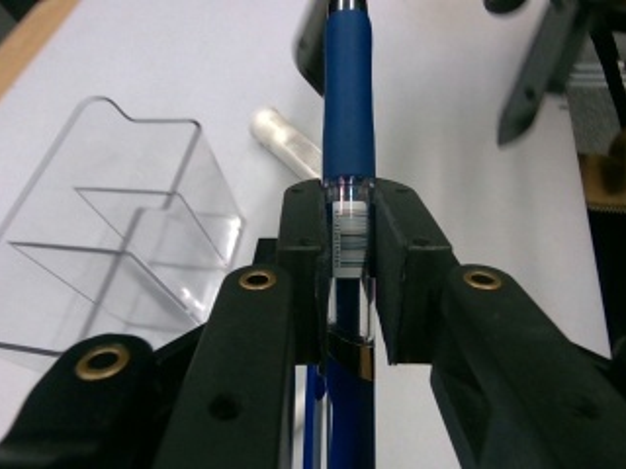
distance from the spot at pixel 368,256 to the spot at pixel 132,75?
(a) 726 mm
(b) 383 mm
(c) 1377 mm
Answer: b
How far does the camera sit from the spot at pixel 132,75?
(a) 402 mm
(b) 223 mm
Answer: a
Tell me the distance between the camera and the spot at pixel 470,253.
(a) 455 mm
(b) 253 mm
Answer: b
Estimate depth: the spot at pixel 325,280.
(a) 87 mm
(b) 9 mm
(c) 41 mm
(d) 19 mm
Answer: a
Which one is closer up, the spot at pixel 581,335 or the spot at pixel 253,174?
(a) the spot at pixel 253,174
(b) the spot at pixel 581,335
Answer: b
